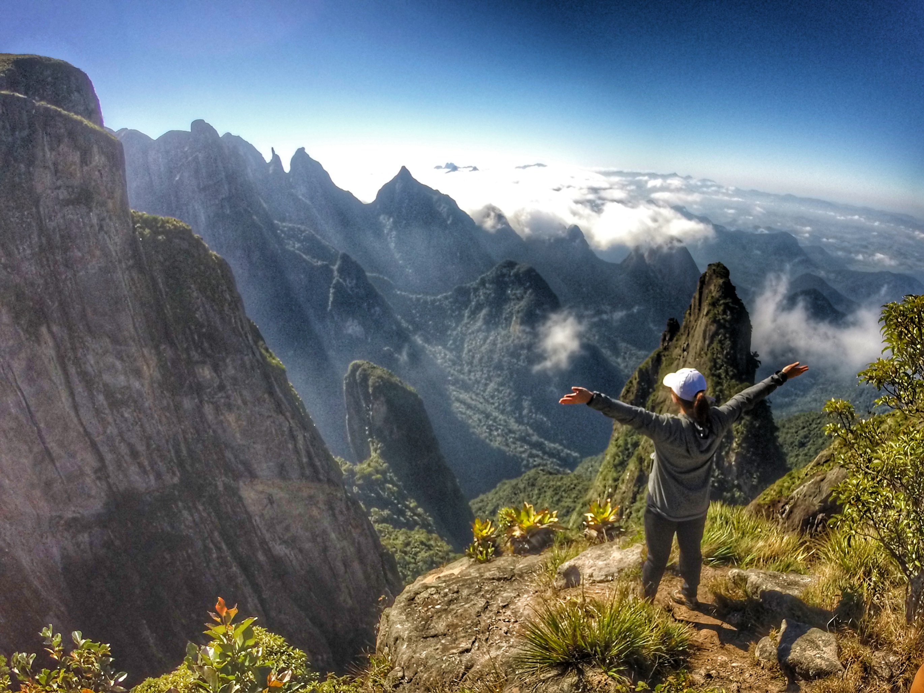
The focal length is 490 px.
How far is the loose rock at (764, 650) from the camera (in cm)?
463.7
